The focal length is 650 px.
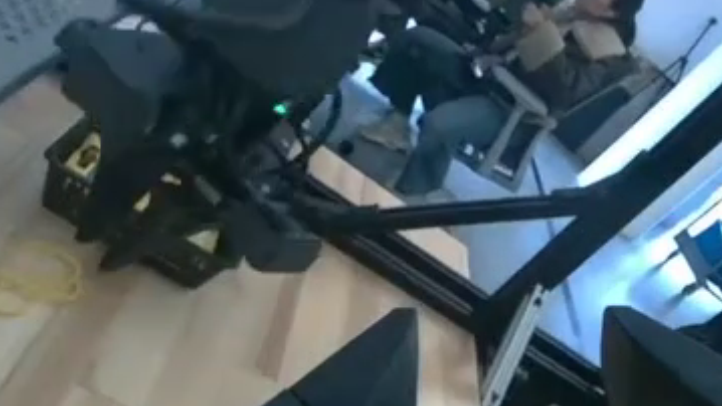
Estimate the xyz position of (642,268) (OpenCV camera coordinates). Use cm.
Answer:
(196.6, 45.5, 431.3)

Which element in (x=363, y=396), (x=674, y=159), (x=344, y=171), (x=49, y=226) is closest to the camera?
(x=363, y=396)

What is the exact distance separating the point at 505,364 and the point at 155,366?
37.8 cm

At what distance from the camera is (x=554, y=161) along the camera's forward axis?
4.383 m

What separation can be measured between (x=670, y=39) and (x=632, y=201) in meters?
4.234

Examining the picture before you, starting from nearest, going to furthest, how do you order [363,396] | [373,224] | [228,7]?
1. [363,396]
2. [228,7]
3. [373,224]

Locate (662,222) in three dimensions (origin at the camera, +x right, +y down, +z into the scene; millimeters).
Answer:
(2135, 132, 4358)

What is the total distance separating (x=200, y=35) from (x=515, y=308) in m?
0.551

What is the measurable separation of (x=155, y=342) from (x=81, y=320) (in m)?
0.052

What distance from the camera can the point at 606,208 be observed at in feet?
2.168

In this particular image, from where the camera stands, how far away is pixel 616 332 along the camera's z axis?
0.310 feet

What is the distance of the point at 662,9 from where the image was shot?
420.6cm

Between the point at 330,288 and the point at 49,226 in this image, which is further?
the point at 330,288

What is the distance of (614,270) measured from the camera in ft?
12.859

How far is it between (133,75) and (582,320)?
311.0 cm

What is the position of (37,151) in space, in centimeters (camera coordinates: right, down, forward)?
(-25.5, -4.1, 56.4)

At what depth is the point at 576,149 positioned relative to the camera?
180.08 inches

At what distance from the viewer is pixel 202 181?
34.8 cm

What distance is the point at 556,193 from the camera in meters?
0.673

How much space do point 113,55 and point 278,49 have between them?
0.079 meters

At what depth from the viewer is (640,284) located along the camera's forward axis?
13.240ft

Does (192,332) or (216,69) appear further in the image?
(192,332)

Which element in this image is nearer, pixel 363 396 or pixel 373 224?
pixel 363 396
